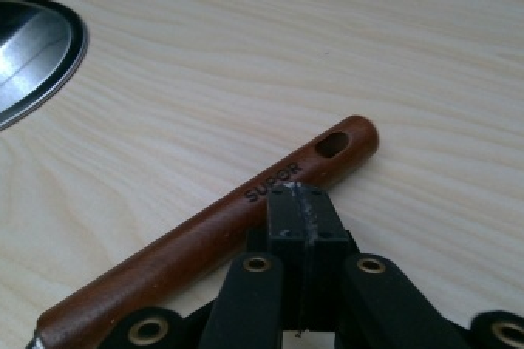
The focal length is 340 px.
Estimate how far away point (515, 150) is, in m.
0.132
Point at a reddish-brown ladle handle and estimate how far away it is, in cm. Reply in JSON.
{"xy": [203, 243], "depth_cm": 10.5}
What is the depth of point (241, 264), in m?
0.070
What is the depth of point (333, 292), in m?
0.076
